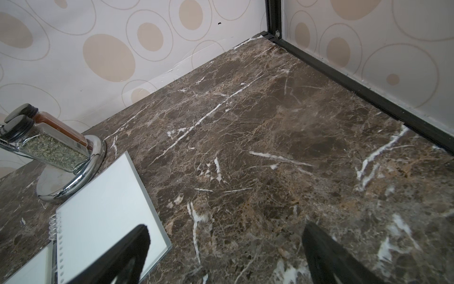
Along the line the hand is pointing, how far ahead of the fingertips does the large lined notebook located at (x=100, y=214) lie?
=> 4.6 inches
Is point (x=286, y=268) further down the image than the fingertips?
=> yes
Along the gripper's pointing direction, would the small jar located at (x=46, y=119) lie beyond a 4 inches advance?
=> yes
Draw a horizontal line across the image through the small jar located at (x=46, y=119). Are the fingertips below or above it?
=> below
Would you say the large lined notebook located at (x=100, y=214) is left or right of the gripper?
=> left
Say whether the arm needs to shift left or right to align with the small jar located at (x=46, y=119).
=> left
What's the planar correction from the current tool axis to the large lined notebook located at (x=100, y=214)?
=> left by 8.1 inches, then down by 5.0 inches
